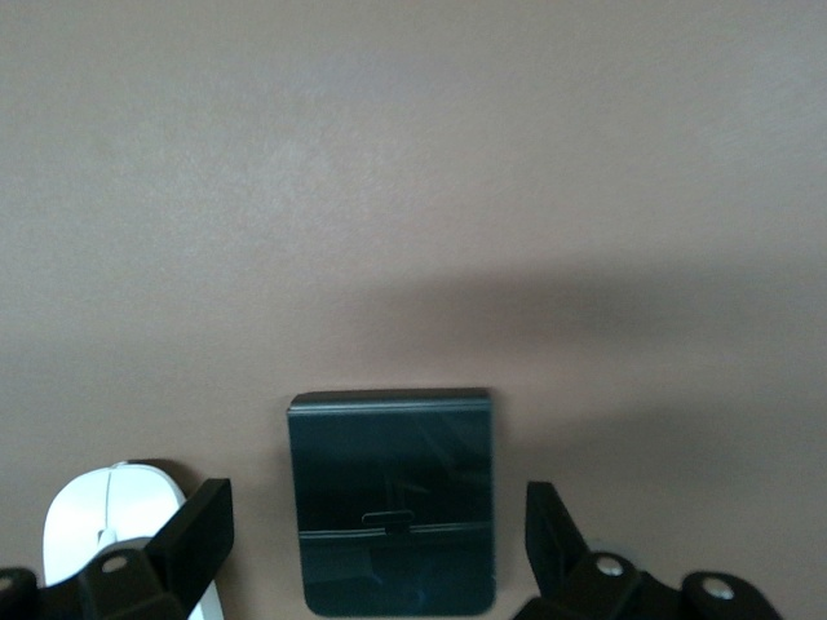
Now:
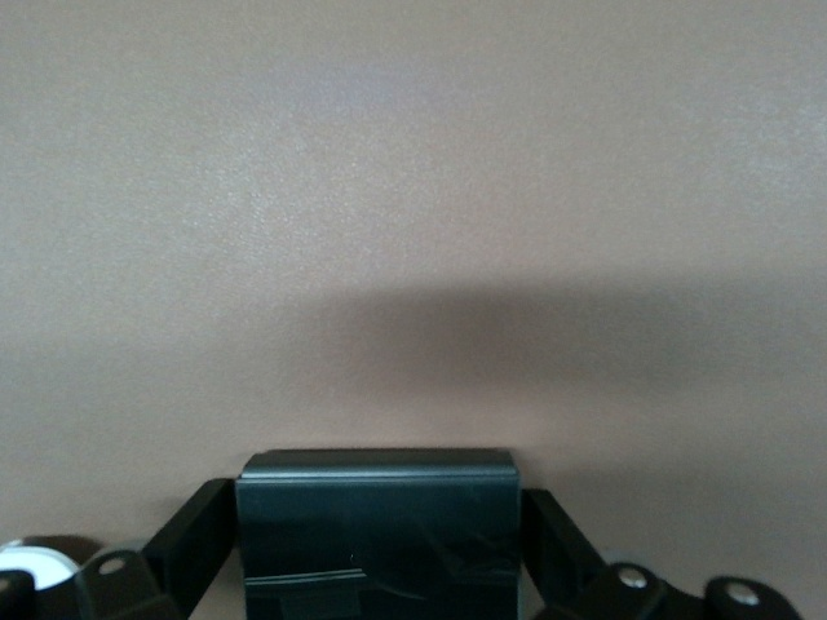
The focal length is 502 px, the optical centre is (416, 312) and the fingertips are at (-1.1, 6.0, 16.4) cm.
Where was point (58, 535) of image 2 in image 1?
[152, 458]
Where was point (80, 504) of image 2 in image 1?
[167, 435]
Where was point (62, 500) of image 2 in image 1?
[152, 433]
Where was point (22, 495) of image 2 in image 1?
[123, 429]
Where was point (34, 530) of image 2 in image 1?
[133, 455]
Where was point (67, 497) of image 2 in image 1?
[156, 430]
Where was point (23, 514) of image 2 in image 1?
[124, 443]
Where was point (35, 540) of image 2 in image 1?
[136, 461]
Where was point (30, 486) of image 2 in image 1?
[129, 422]
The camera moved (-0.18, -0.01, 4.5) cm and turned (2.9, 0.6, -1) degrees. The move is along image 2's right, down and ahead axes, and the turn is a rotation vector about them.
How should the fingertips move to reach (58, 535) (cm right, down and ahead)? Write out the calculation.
Same point in image 1: (152, 458)
Lens distortion: small
Corrected for the turn = (152, 458) rotated by (-2.9, -0.6, 1) degrees = (138, 482)
Parallax in x = 138 - 58 = 80 px
Pixels from centre = 138 - 416 = -278 px
Depth = (focal length · move right - pixels from centre · move ahead) / parallax = (502 · (-0.18) - (-278) · 4.5) / 80 = (-90.36 - (-1251)) / 80 = 1160.64 / 80 = 14.5 cm
Right of the camera ≈ -10.5 cm
Down from the camera ≈ 6.5 cm
From the fingertips = (right, down, depth) - fingertips = (-10.5, 6.5, 14.5) - (-1.1, 6.0, 16.4) = (-9.4, 0.5, -1.9) cm
Between the fingers? no
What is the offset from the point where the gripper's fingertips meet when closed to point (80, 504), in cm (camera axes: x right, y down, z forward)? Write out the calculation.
Same point in image 1: (167, 435)
Lens distortion: small
Corrected for the turn = (167, 435) rotated by (-2.9, -0.6, 1) degrees = (155, 459)
Parallax in x = 155 - 80 = 75 px
Pixels from centre = 155 - 416 = -261 px
Depth = (focal length · move right - pixels from centre · move ahead) / parallax = (502 · (-0.18) - (-261) · 4.5) / 75 = (-90.36 - (-1174.5)) / 75 = 1084.14 / 75 = 14.5 cm
Right of the camera ≈ -9.9 cm
Down from the camera ≈ 5.6 cm
From the fingertips = (right, down, depth) - fingertips = (-9.9, 5.6, 14.5) - (-1.1, 6.0, 16.4) = (-8.8, -0.4, -1.9) cm
Between the fingers? no
